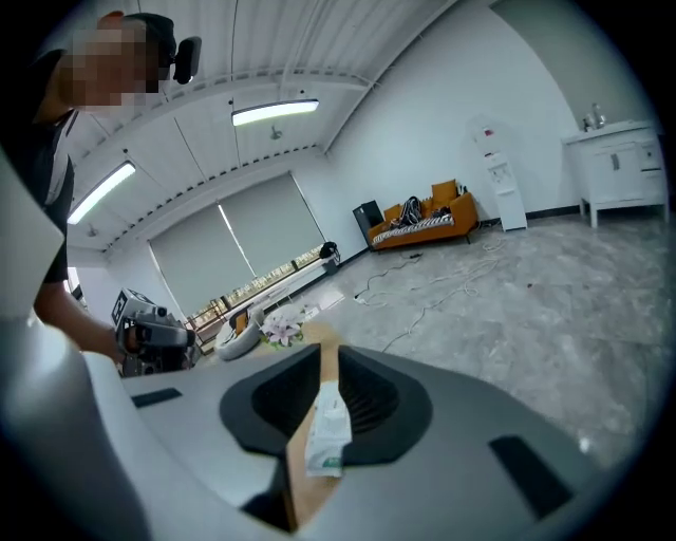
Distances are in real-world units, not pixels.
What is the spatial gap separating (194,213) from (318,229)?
9.236 feet

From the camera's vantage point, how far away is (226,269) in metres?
2.985

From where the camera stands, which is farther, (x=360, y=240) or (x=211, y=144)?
(x=360, y=240)

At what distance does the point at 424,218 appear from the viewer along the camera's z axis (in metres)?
2.218

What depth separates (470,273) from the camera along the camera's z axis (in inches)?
43.81

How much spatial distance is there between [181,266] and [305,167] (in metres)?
3.614

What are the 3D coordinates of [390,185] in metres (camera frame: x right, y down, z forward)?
(1.204, -1.609, 2.752)

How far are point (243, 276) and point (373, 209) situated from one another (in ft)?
10.320

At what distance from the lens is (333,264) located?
3605mm

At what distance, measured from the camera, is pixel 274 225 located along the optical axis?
3.360 meters

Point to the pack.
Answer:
(330, 429)

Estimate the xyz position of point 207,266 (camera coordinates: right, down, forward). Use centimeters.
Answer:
(-249.3, -3.6, 283.4)

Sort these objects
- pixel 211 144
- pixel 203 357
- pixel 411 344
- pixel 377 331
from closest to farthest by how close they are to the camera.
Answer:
1. pixel 411 344
2. pixel 377 331
3. pixel 211 144
4. pixel 203 357

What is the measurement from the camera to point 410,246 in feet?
8.592

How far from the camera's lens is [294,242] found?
3532 mm

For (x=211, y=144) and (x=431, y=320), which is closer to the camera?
(x=431, y=320)

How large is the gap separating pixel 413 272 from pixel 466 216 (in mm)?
1023

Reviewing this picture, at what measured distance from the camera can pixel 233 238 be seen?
9.986ft
